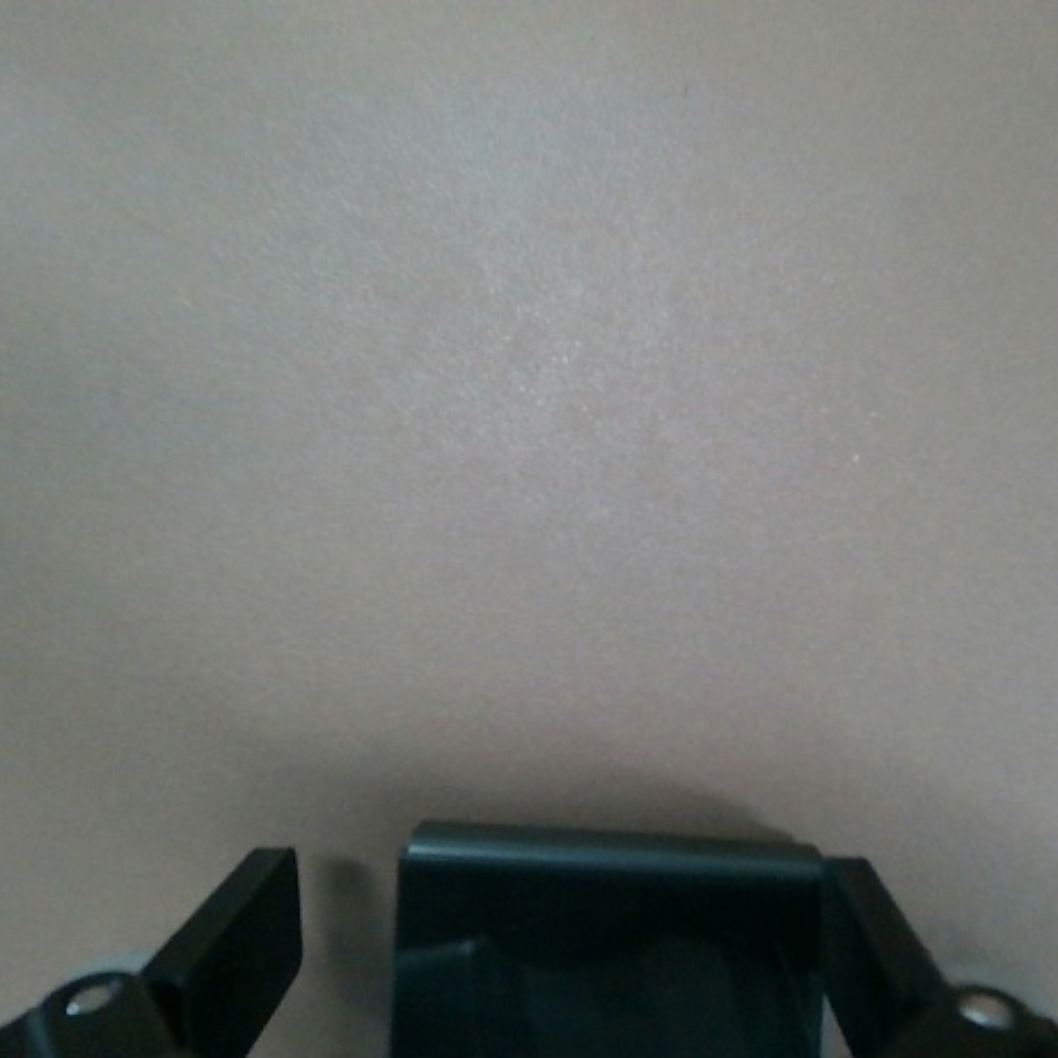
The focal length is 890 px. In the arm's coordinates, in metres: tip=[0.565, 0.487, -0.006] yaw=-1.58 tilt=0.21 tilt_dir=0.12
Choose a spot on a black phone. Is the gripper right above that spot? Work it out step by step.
Black phone: pixel (610, 951)
Going straight down, the gripper lands at: (568, 875)
Gap right in the image: about 0.008 m
Gap up in the image: about -0.007 m
Image right, in the arm's axes = (cos(yaw), sin(yaw)) = (cos(-1.58), sin(-1.58)) = (-0.009, -1.000)
Image up, in the arm's axes = (-sin(yaw), cos(yaw)) = (1.000, -0.009)
Move = gap right * image right + gap up * image up = 0.008 * (-0.009, -1.000) + (-0.007) * (1.000, -0.009) = (-0.007, -0.008) m
Target = tip + move = (0.565, 0.487) + (-0.007, -0.008) = (0.558, 0.479) m
Distance to move = sqrt((-0.007)^2 + (-0.008)^2) = 0.011 m
Lined up (within 0.02 m)? 0.011 < 0.02, so yes
